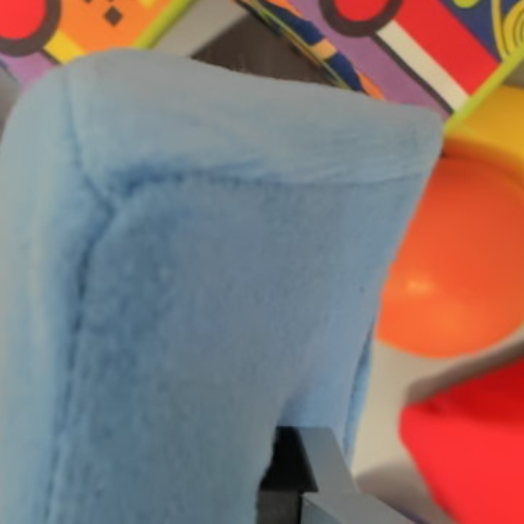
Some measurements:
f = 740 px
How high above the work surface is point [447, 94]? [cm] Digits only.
8

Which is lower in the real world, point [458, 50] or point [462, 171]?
point [462, 171]

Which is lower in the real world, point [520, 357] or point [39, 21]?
point [520, 357]

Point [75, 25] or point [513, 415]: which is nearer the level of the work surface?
point [513, 415]

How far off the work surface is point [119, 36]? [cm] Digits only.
8

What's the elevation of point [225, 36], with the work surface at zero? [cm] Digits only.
0

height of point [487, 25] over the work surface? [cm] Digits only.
7

